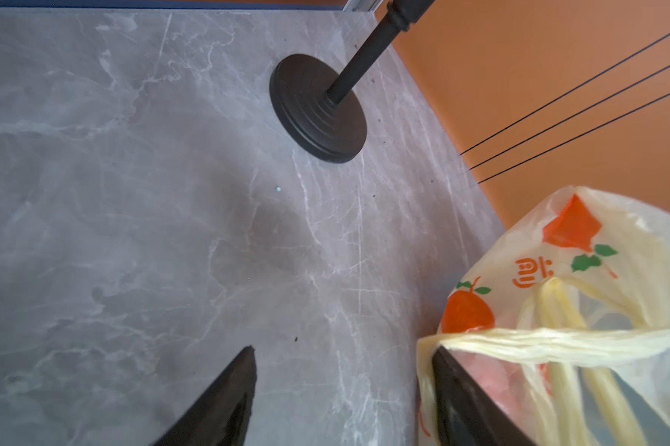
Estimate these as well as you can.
Query: Please find the distance between the black microphone stand at pixel (x=316, y=111) and the gripper's fingertips. Use cm.
Result: Looks like 21.2 centimetres.
